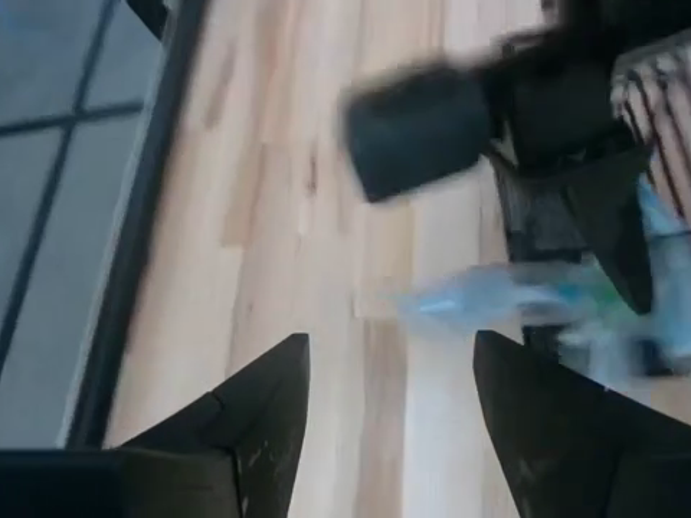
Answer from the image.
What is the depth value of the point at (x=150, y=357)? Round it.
0.36 metres.
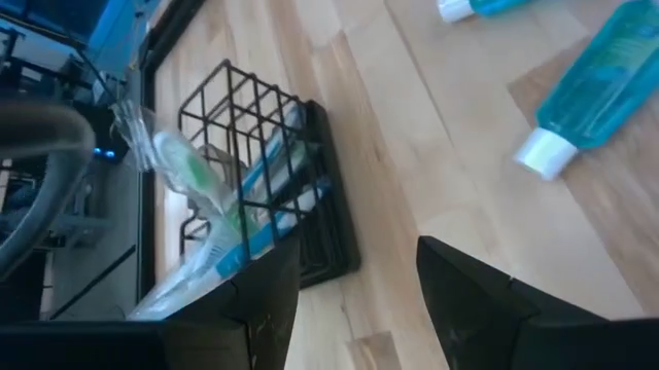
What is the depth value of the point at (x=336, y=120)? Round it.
0.30 metres.
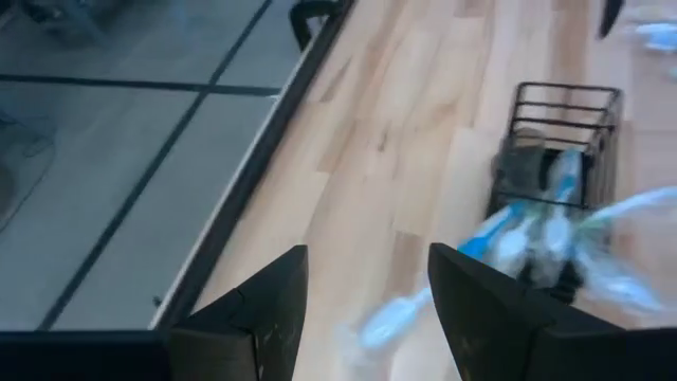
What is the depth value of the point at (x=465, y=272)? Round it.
0.08 metres.
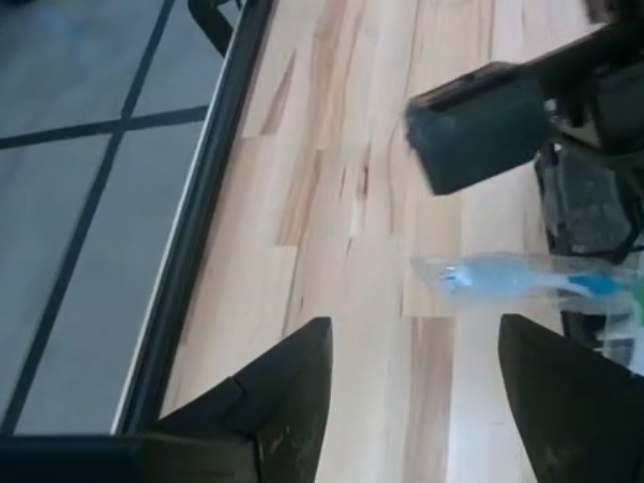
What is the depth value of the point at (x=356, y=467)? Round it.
0.30 metres.
